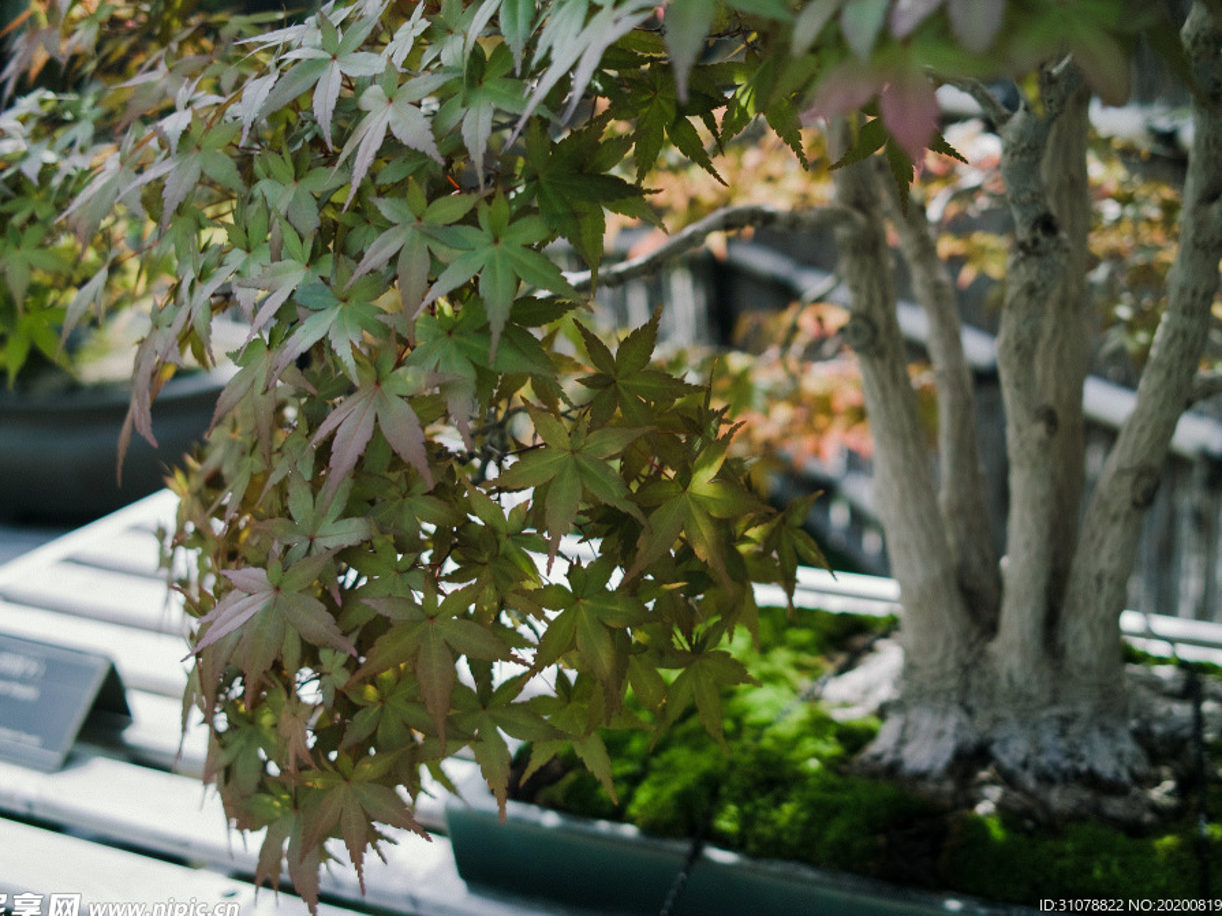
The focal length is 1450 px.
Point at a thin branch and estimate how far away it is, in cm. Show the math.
Pixel: (713, 227)
Edges: (568, 280), (852, 210)
Apparent span = √((852 − 568)² + (280 − 210)²) = 292 px
True span ≈ 12.0 cm
Distance from the camera = focal length × true span ÷ apparent span = 1450 × 12.0 ÷ 292 = 59.6 cm
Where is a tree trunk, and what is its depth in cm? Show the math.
Pixel: (904, 498)
Edges: (837, 123), (944, 766)
Apparent span = √((944 − 837)² + (766 − 123)²) = 652 px
True span ≈ 32.2 cm
Distance from the camera = focal length × true span ÷ apparent span = 1450 × 32.2 ÷ 652 = 71.6 cm
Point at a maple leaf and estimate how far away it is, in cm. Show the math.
Pixel: (430, 643)
Edges: (434, 580), (441, 746)
Apparent span = √((441 − 434)² + (746 − 580)²) = 166 px
True span ≈ 5.1 cm
Distance from the camera = focal length × true span ÷ apparent span = 1450 × 5.1 ÷ 166 = 44.5 cm
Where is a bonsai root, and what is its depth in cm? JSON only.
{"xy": [1042, 744], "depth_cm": 67.0}
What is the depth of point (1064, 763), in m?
0.660
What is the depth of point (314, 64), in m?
0.456
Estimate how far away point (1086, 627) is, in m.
0.677
